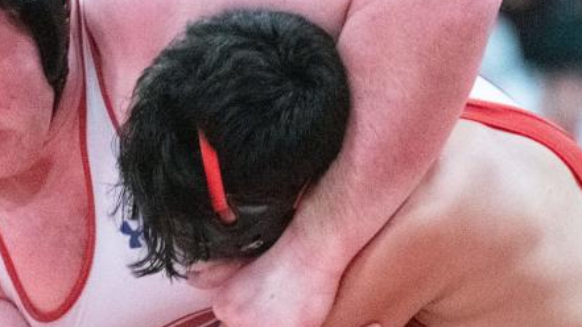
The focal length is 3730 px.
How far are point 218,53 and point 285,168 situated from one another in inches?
8.1

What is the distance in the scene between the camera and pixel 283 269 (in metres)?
5.87

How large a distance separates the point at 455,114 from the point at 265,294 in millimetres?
419

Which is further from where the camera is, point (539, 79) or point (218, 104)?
point (539, 79)

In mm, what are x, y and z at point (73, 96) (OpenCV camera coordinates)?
(-375, -115, 6430)

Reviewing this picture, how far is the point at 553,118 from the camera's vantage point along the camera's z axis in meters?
13.4

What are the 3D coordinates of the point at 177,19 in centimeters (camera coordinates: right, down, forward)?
(-19, -24, 624)

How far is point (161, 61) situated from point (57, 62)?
474 mm

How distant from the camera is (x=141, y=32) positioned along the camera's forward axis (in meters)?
6.35

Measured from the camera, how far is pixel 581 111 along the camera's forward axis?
44.4 ft

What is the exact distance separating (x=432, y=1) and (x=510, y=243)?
0.40 meters

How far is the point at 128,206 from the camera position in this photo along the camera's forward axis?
620 centimetres

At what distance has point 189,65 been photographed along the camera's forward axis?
224 inches

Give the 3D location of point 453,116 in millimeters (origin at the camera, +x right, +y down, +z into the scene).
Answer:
(257, -74, 5925)

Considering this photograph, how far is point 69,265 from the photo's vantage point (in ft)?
21.3

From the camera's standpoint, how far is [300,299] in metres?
5.84

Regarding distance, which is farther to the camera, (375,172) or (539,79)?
(539,79)

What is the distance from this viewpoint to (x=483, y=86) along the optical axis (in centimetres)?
667

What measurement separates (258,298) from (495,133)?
0.56 metres

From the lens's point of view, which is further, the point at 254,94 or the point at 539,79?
the point at 539,79

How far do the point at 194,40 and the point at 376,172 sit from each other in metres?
0.35
